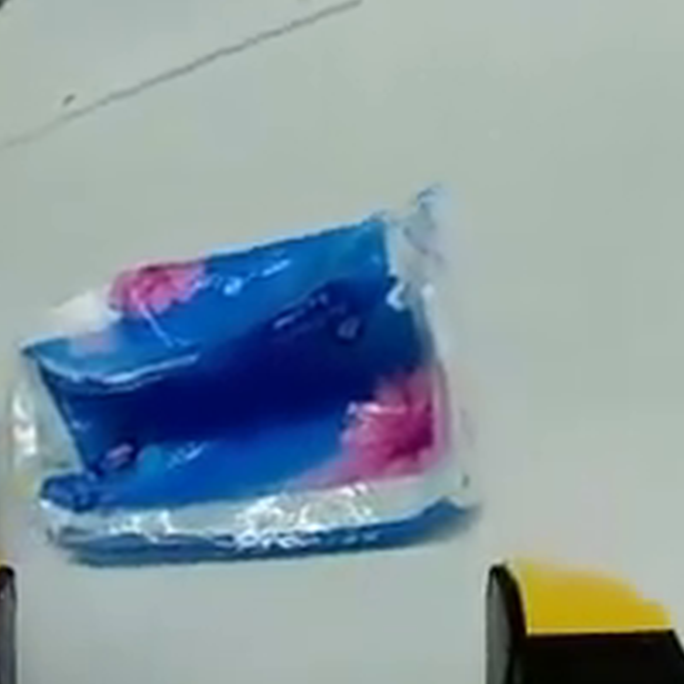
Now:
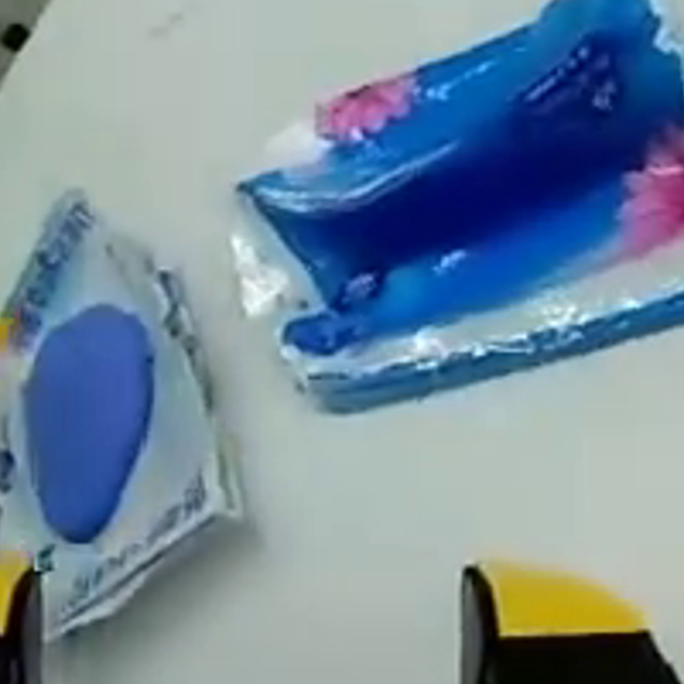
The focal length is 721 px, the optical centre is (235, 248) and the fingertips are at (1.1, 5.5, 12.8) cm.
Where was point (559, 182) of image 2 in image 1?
[296, 400]
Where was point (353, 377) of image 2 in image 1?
[97, 536]
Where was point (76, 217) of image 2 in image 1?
out of view
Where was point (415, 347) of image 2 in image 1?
[150, 521]
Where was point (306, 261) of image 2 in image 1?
[72, 426]
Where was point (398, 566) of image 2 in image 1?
out of view
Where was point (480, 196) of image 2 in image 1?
[229, 399]
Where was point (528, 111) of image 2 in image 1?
[273, 337]
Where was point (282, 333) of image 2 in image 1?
[40, 487]
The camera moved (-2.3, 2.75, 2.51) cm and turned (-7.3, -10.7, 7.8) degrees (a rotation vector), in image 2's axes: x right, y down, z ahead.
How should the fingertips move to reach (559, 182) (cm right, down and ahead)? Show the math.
Same point in image 1: (296, 400)
Lens distortion: too large to triangulate
Depth ≈ 16.1 cm
Right of the camera ≈ 7.8 cm
Down from the camera ≈ -1.6 cm
From the fingertips = (right, down, depth) - fingertips = (7.8, -1.6, 16.1) - (1.1, 5.5, 12.8) = (6.7, -7.1, 3.3) cm
If I closed now, would that point be between the fingertips? no
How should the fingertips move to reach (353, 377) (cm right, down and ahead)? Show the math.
Same point in image 1: (97, 536)
Lens distortion: too large to triangulate
Depth ≈ 18.2 cm
Right of the camera = (x - centre x) * depth / focal length = (353 - 235) * 18.2 / 721 = 3.0 cm
Down from the camera = (y - centre y) * depth / focal length = (377 - 248) * 18.2 / 721 = 3.3 cm
From the fingertips = (right, down, depth) - fingertips = (3.0, 3.3, 18.2) - (1.1, 5.5, 12.8) = (1.9, -2.2, 5.4) cm
If I closed now, would that point be between the fingertips? no
